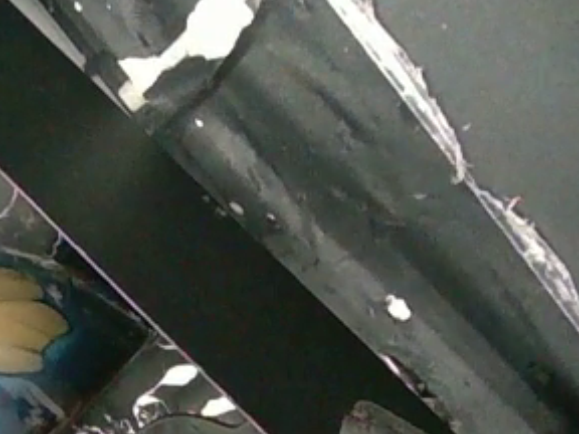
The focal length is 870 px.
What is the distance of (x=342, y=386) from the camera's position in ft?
0.65

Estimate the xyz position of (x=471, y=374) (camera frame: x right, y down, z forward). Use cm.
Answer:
(4.7, 4.2, 23.8)

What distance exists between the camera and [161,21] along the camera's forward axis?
234 mm

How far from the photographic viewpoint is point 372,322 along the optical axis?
0.797 ft

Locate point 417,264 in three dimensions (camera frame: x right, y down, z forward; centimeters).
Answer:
(3.1, 1.2, 23.1)

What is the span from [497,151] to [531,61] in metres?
0.02

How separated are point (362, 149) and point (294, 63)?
2.7 cm

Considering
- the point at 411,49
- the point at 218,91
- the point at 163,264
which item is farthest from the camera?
the point at 218,91

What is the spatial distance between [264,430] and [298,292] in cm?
4.6

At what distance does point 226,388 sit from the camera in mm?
173

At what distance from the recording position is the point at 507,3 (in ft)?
0.66

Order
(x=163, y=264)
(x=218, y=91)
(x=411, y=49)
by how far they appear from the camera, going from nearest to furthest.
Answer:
(x=163, y=264) < (x=411, y=49) < (x=218, y=91)

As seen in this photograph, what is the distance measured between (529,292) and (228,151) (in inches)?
3.30

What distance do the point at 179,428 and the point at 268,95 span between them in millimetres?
118

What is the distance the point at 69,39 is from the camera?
24.6 cm

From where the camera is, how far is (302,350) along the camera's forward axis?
19.7 centimetres

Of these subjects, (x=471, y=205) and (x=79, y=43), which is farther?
(x=79, y=43)

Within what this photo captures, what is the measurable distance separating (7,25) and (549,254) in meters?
0.14

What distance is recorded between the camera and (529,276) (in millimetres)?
221

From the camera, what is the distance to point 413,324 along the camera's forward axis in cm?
23.8

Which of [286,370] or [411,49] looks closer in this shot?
[286,370]

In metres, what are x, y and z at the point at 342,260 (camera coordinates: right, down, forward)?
(0.013, 0.012, 0.239)

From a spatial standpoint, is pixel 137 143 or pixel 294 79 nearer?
pixel 137 143
